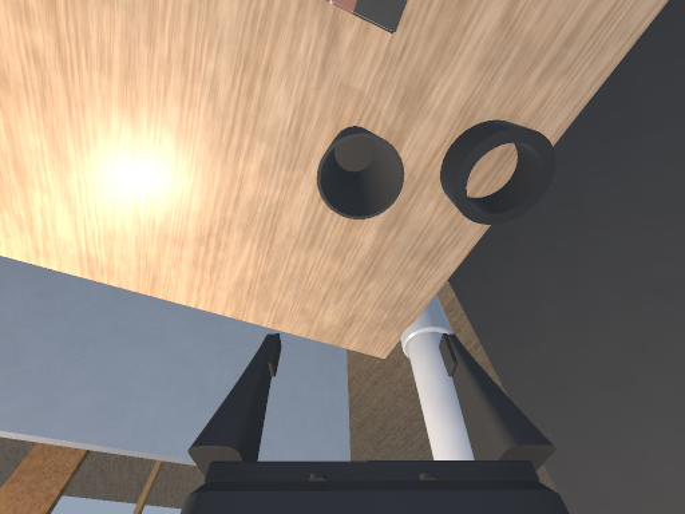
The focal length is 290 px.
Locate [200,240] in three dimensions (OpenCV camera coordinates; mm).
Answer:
(-193, -23, 389)

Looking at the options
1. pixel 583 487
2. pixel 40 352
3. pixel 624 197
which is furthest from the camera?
pixel 624 197

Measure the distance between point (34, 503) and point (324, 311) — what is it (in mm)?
1289

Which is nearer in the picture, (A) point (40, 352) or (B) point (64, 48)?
(B) point (64, 48)

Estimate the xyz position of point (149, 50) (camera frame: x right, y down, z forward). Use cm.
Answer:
(-18.4, -19.7, 27.4)

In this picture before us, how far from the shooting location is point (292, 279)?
0.428m

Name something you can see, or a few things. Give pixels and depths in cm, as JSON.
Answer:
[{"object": "cup", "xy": [360, 174], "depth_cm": 32.9}]

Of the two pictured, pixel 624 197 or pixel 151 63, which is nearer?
pixel 151 63

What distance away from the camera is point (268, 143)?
322mm

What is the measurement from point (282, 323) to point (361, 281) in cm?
15.5

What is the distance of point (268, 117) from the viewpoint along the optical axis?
30.7 cm

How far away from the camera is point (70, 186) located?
34.5 cm

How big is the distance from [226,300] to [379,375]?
5.617ft

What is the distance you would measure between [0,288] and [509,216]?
2.862ft

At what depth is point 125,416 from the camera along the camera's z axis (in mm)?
469

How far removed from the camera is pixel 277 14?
0.261m

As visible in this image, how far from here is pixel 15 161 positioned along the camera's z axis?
0.328 meters

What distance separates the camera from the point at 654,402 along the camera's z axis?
402mm
